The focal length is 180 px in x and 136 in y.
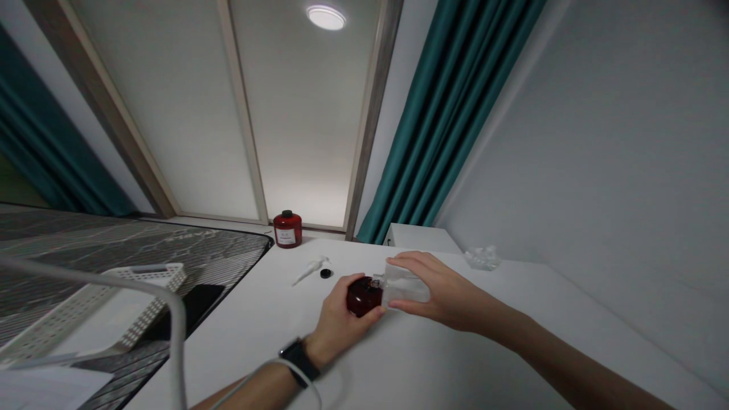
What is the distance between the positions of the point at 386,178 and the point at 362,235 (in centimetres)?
69.3

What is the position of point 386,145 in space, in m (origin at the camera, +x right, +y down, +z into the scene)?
(0.132, -0.494, 1.064)

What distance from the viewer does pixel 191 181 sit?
1592mm

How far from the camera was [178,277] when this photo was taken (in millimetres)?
555

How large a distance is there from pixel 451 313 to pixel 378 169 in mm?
1097

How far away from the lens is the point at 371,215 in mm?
1368

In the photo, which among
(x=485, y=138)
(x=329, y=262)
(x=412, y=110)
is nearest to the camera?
(x=329, y=262)

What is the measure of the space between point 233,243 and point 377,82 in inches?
49.39

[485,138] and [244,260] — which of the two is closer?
[244,260]

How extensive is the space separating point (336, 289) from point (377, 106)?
46.02 inches

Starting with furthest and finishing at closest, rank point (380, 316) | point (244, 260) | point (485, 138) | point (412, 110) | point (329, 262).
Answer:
point (485, 138)
point (412, 110)
point (244, 260)
point (329, 262)
point (380, 316)

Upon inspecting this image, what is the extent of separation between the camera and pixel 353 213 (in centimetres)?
151.7

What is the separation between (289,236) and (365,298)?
313mm

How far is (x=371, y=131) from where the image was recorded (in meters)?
1.090

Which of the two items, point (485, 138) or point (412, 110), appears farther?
point (485, 138)

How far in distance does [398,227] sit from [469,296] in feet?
3.398

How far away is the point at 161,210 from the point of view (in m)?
1.689

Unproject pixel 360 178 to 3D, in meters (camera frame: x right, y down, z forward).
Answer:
(-0.026, -0.282, 1.293)

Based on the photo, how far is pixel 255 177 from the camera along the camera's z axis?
1483 mm

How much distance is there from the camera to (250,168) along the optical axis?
142.6 centimetres

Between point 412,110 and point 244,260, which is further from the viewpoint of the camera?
point 412,110

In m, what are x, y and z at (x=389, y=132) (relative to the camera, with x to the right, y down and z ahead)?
(0.147, -0.566, 1.019)

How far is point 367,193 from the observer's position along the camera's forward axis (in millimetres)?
1318
